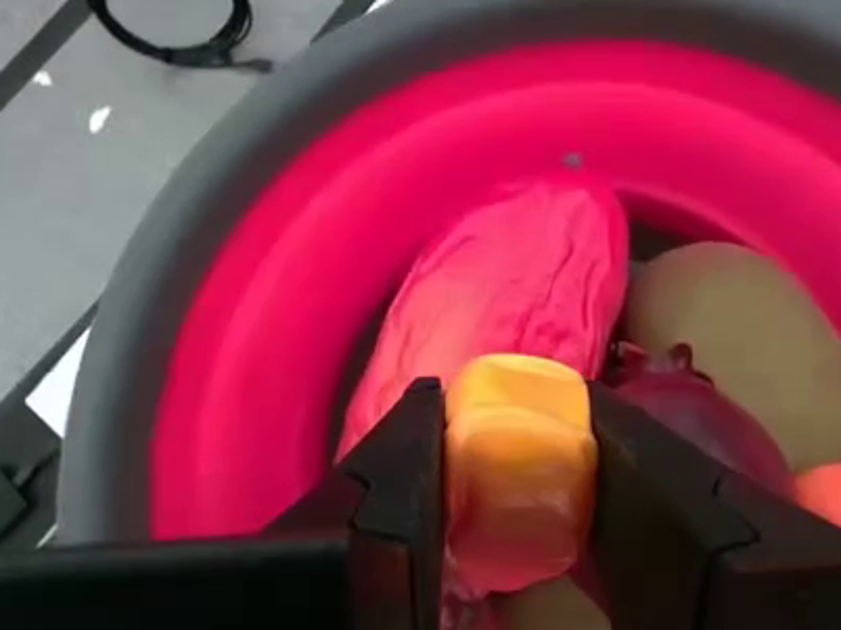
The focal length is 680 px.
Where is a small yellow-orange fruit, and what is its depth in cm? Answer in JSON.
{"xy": [515, 453], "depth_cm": 8.8}
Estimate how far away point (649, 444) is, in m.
0.081
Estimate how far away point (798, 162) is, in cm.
15.6
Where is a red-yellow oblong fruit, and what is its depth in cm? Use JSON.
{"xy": [494, 291], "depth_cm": 15.1}
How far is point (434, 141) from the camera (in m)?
0.163
